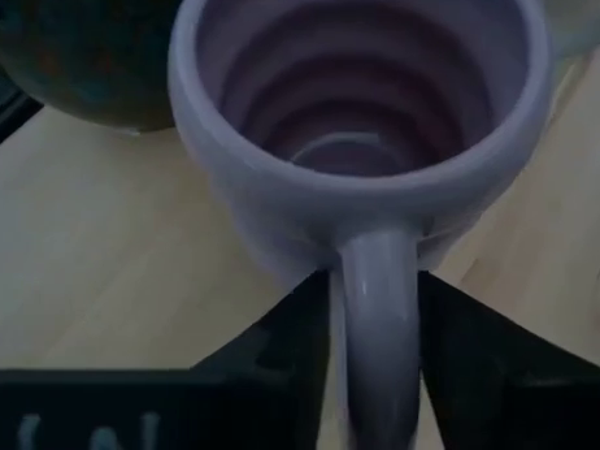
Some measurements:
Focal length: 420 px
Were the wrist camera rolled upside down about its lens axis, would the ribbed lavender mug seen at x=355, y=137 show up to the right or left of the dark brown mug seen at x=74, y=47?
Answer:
left
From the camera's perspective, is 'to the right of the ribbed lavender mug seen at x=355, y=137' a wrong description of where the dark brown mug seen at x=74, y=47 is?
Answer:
yes
